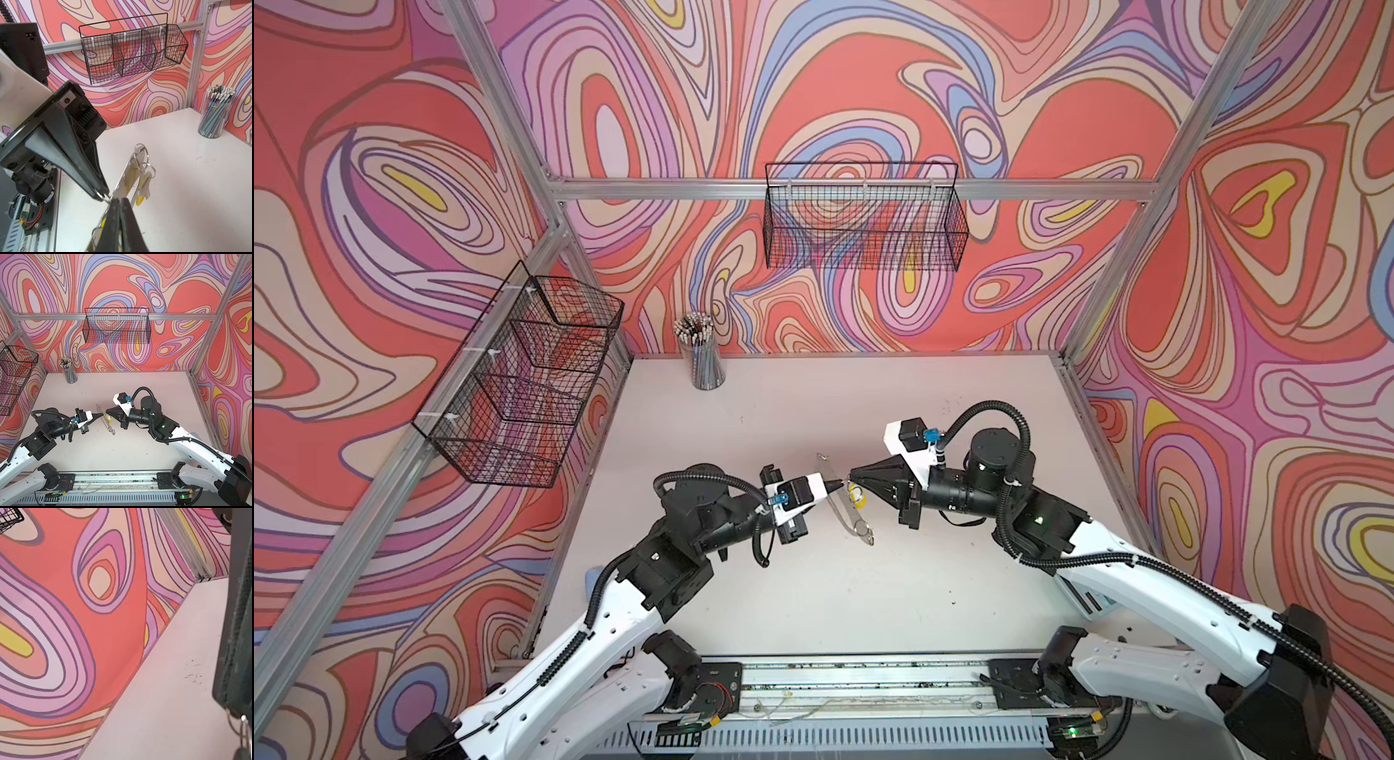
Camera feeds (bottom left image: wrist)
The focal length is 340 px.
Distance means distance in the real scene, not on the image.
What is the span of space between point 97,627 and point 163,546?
11.04 inches

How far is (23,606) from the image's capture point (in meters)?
0.71

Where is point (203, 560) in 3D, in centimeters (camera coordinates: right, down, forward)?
(21.7, -19.7, 95.7)

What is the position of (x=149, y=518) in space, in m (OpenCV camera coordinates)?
(0.058, -0.282, 0.891)

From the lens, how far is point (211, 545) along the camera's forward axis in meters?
0.91

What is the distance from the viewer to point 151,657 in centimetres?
79.8

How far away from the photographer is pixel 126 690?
2.514 feet

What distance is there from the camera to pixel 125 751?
63.8 cm

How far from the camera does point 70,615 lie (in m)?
0.76

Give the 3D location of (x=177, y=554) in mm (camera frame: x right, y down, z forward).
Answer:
(142, -209, 947)

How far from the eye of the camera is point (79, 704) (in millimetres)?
762

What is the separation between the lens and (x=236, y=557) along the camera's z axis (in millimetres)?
118

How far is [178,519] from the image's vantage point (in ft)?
2.96
